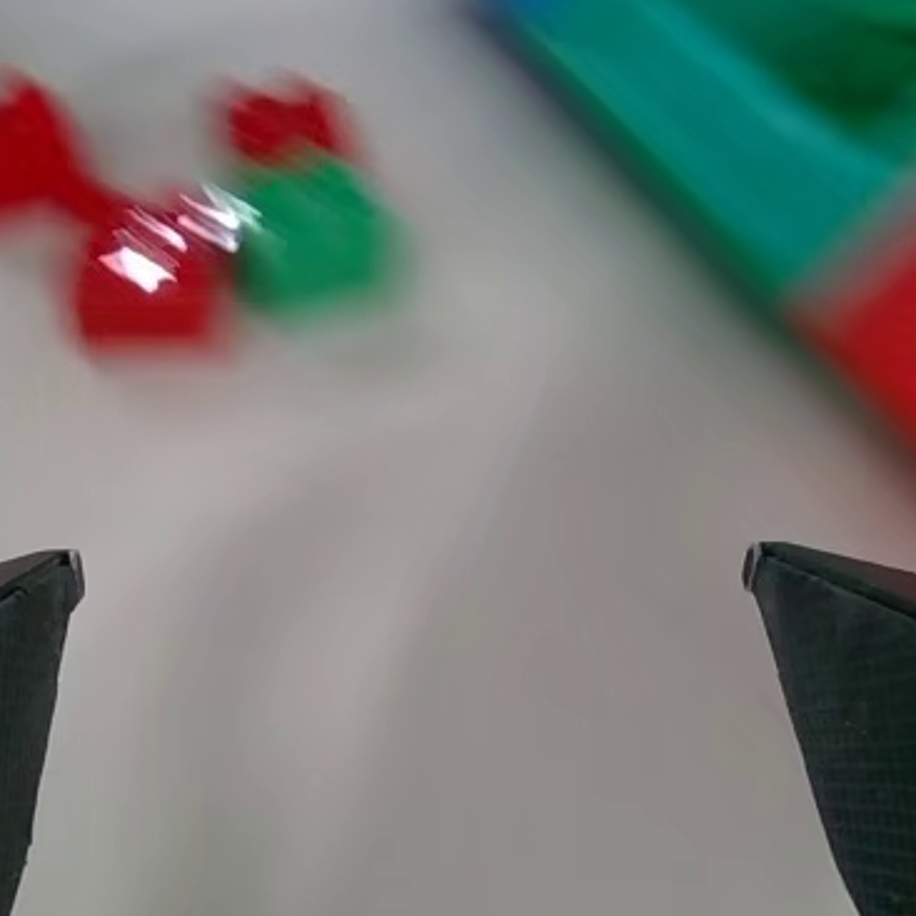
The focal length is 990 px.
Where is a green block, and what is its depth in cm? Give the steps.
Position in the image: (318, 240)
Endpoints: (241, 247), (391, 223)
Apparent span = √((391 - 241)² + (247 - 223)²) = 152 px
Physical span ≈ 3.5 cm
Depth = focal length · physical span / apparent span = 990 · 3.5 / 152 = 22.8 cm
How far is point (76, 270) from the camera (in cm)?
21.8
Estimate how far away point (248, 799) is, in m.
0.15
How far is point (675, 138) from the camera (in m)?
0.22
